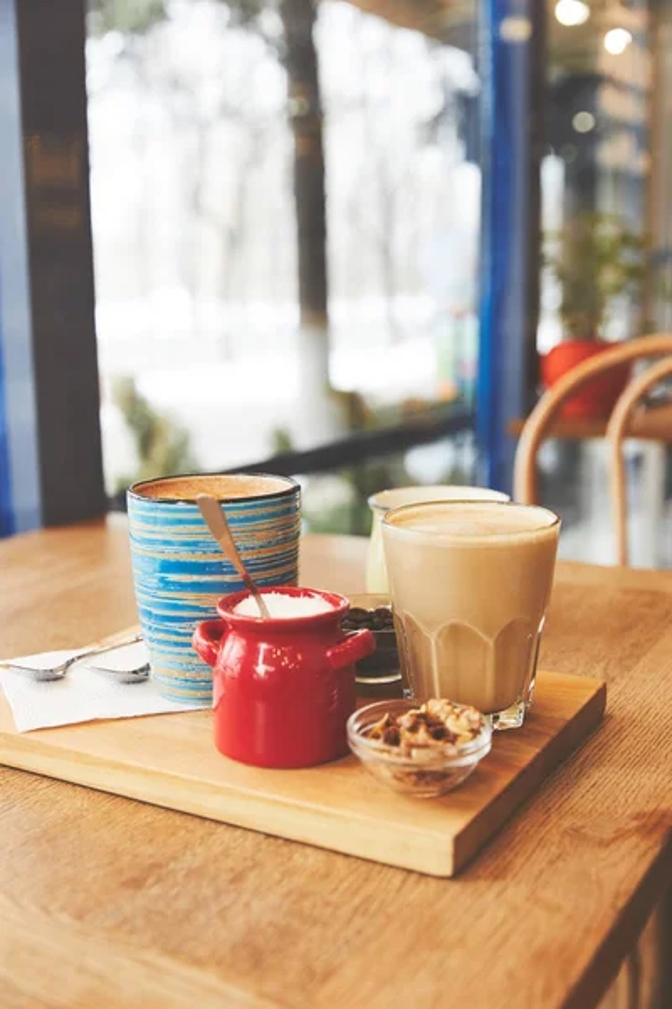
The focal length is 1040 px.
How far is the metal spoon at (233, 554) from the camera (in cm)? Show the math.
Opposite edges: (205, 495), (260, 616)
True size across the line of sight: about 8.8 cm
Size in pixels = sqrt((260 - 205)^2 + (616 - 495)^2) = 133 px
Depth = focal length * true size / size in pixels = 1040 * 8.8 / 133 = 68.8 cm
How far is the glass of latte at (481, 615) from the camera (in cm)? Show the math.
Opposite edges: (496, 502), (496, 730)
True size across the line of sight: about 15.1 cm
Size in pixels = 730 - 502 = 228 px
Depth = focal length * true size / size in pixels = 1040 * 15.1 / 228 = 68.9 cm
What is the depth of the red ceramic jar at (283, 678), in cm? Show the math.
Opposite edges: (193, 646), (374, 646)
True size across the line of sight: about 11.1 cm
Size in pixels = 374 - 193 = 181 px
Depth = focal length * true size / size in pixels = 1040 * 11.1 / 181 = 63.8 cm
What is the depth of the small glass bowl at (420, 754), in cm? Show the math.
Opposite edges: (348, 745), (492, 745)
True size across the line of sight: about 8.1 cm
Size in pixels = 492 - 348 = 144 px
Depth = focal length * true size / size in pixels = 1040 * 8.1 / 144 = 58.5 cm
